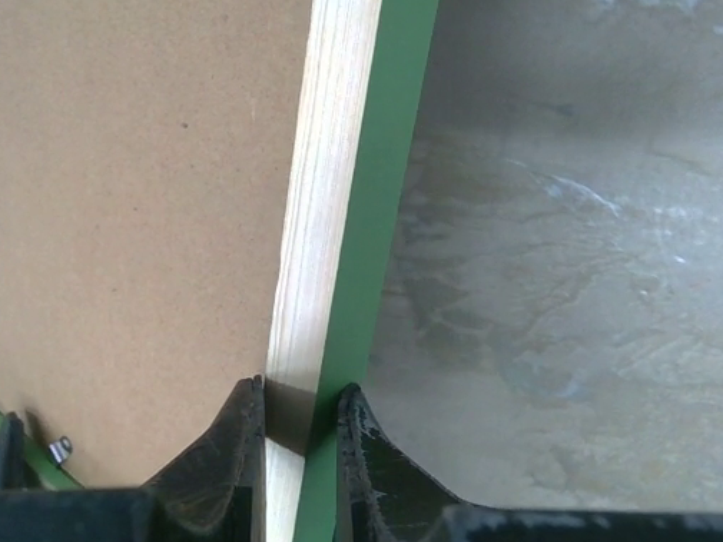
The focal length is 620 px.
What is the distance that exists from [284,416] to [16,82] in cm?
15.6

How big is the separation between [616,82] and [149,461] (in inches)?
7.56

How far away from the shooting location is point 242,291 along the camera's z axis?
0.507 ft

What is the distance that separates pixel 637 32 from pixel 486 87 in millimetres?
48

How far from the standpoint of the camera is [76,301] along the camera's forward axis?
202 mm

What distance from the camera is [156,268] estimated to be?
0.174 m

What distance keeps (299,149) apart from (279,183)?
22 millimetres

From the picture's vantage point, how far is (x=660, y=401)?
241 millimetres

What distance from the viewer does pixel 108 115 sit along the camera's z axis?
173 millimetres

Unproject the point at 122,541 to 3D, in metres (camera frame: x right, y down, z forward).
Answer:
(-0.012, 0.014, 0.030)

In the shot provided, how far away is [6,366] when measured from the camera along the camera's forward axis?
0.244m

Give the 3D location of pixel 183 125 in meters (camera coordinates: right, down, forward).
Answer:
(-0.045, -0.037, 0.156)

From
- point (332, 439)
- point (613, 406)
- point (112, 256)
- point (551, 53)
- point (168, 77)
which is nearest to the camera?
point (332, 439)

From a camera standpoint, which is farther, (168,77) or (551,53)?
(551,53)

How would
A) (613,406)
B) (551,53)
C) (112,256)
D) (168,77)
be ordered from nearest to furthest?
(168,77), (112,256), (551,53), (613,406)

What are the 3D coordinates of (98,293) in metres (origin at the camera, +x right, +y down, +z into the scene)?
(-0.085, 0.007, 0.193)

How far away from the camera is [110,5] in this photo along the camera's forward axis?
0.538ft

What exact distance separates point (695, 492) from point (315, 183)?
21.8cm

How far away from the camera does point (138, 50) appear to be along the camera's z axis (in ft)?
0.527

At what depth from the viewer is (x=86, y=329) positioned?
0.662 feet

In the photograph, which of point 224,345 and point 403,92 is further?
point 224,345

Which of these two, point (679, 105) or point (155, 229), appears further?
point (679, 105)

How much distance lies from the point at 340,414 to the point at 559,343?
14.9cm
